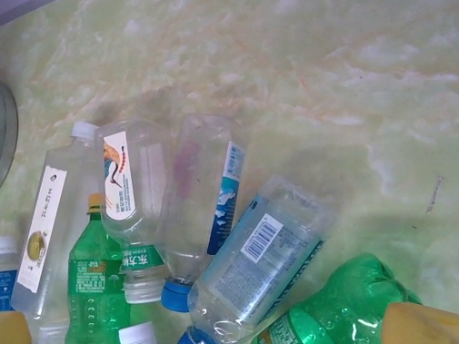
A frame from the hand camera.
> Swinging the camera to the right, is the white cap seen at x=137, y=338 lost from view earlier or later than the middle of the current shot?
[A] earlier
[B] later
A
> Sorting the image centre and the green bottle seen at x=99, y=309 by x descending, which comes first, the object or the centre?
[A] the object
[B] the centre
B
